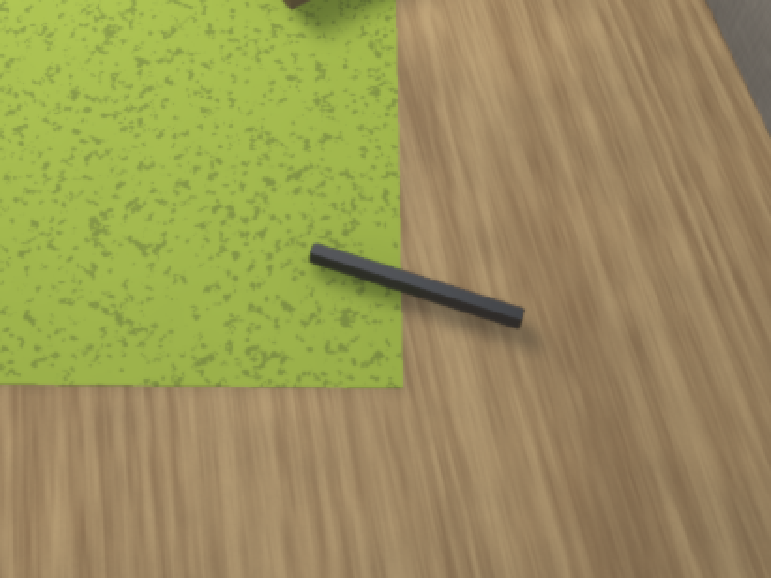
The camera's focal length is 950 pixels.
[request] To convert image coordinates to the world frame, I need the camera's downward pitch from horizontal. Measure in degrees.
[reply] 64
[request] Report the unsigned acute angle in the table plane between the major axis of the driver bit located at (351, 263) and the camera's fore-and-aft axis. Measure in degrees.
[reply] 74
